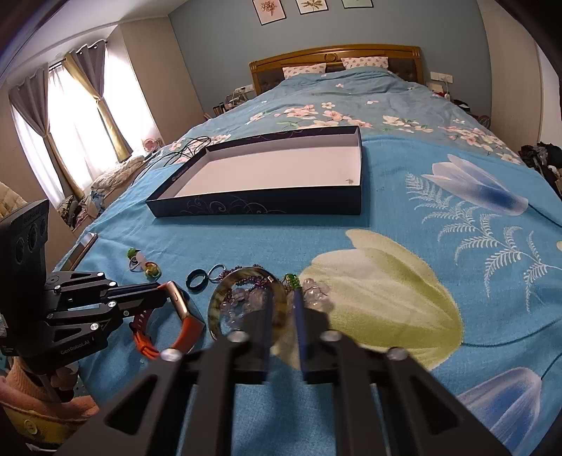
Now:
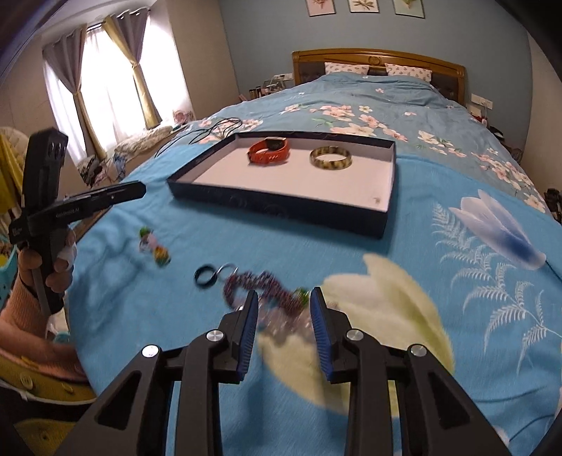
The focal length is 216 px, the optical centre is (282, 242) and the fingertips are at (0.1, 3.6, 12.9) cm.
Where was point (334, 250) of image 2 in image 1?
[316, 232]
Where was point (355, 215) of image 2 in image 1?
[331, 197]
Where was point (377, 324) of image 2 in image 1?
[372, 291]
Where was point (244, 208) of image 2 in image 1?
[224, 212]
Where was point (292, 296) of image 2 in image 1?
[282, 283]
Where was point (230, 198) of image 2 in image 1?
[209, 205]
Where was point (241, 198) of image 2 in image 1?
[220, 203]
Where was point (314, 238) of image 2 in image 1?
[295, 225]
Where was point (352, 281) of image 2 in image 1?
[339, 256]
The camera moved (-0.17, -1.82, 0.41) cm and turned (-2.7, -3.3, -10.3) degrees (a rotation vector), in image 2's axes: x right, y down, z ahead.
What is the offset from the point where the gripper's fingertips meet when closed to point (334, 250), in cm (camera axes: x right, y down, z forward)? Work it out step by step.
In image 1: (316, 232)
Lens distortion: small
Corrected for the turn = (316, 232) rotated by (2.7, 3.3, 10.3) degrees = (331, 229)
Disparity in y = 229 − 250 = -21 px
Pixels from centre = 229 − 242 = -13 px
Depth = (focal length × move down − pixels from centre × move ahead) ÷ disparity = (216 × (-1.82) − (-13) × 0.41) ÷ (-21) = (-393.12 − (-5.33)) ÷ (-21) = -387.79 ÷ (-21) = 18.5 cm
Right of the camera = (x − centre x) × depth ÷ focal length = (334 − 282) × 18.5 ÷ 216 = 4.5 cm
Down from the camera = (y − centre y) × depth ÷ focal length = (250 − 242) × 18.5 ÷ 216 = 0.7 cm
Offset = (right, down, depth) − fingertips = (4.5, 0.7, 18.5) − (0.1, 3.6, 12.9) = (4.4, -2.9, 5.6) cm
Would the fingertips close on that exact spot? no
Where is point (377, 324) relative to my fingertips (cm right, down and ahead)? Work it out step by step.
In image 1: (372, 291)
Lens distortion: too large to triangulate
Depth ≈ 13.1 cm
Right of the camera ≈ 6.6 cm
Down from the camera ≈ 5.7 cm
Offset = (right, down, depth) − fingertips = (6.6, 5.7, 13.1) − (0.1, 3.6, 12.9) = (6.5, 2.1, 0.2) cm
Would the fingertips close on that exact spot? no
